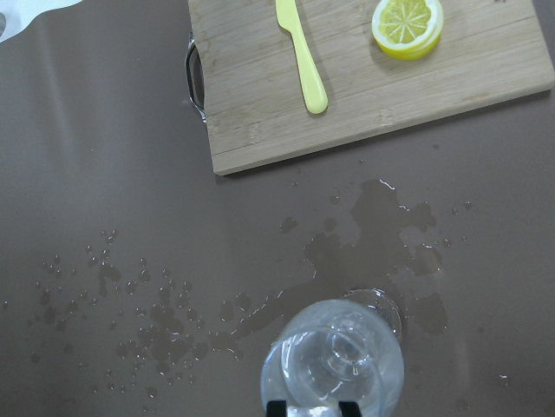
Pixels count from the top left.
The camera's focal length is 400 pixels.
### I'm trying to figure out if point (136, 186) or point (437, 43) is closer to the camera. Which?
point (437, 43)

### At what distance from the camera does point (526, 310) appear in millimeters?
343 mm

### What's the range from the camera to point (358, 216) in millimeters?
397 mm

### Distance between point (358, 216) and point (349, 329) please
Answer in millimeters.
199 mm

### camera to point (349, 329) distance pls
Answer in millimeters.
210 mm

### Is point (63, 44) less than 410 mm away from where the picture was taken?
nope

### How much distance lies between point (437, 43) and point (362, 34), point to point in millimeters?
73 mm

